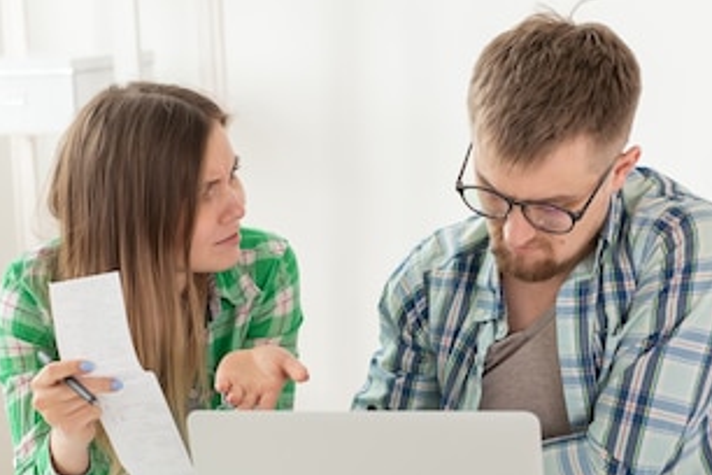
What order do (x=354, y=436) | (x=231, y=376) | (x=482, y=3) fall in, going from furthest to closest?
(x=482, y=3) → (x=231, y=376) → (x=354, y=436)

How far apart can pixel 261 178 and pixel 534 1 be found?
711 millimetres

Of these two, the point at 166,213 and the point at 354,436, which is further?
the point at 166,213

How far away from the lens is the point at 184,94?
2259mm

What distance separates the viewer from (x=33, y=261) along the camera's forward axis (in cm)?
220

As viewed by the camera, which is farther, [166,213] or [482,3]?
[482,3]

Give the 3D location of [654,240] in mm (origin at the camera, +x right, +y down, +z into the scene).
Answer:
(331, 4, 2112)

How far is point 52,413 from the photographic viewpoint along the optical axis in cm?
196

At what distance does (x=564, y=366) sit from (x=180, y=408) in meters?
0.44

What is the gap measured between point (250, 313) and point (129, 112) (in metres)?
0.29

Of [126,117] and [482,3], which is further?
[482,3]

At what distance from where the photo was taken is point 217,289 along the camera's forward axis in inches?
89.6

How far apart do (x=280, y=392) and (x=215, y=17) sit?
1.81m

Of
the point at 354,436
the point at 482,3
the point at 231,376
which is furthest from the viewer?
the point at 482,3

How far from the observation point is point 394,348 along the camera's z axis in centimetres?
228

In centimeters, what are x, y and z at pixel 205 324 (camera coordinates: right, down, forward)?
(-18, 10, 227)

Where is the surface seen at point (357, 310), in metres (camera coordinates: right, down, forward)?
(0.00, 0.15, 3.78)

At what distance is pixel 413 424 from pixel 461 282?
0.66 m

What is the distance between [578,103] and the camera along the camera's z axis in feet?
6.86

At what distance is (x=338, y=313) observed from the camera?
380 centimetres

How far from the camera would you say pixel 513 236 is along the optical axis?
6.89 ft

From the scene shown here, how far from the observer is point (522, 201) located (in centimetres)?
209

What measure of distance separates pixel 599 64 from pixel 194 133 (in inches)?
18.6
